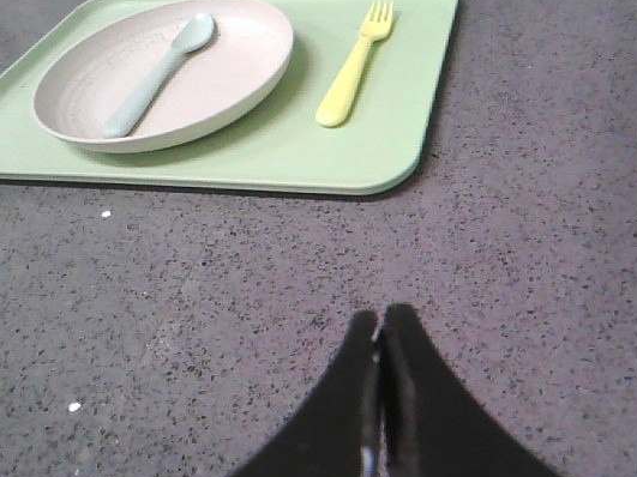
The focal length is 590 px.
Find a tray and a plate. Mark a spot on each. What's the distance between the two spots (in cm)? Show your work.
Tray: at (272, 150), depth: about 39.3 cm
Plate: at (228, 78), depth: about 46.3 cm
Difference in the image plane: about 7.7 cm
Depth difference = 46.3 - 39.3 = 7.0 cm
Distance = sqrt(difference in the image plane^2 + depth difference^2) = sqrt(7.7^2 + 7.0^2) = 10.4 cm
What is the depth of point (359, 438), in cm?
7.1
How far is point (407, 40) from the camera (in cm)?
47.2
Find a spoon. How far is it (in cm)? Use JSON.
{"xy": [198, 31], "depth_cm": 51.1}
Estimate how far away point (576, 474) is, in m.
0.226
